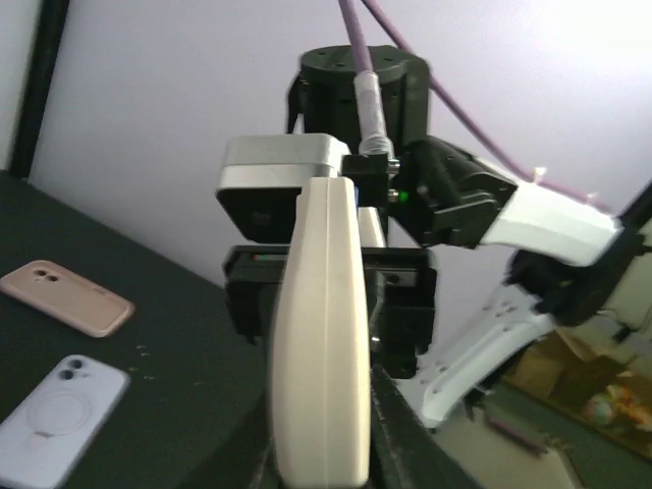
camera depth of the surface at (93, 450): 41 centimetres
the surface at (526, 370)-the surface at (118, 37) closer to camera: the surface at (118, 37)
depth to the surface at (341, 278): 8 centimetres
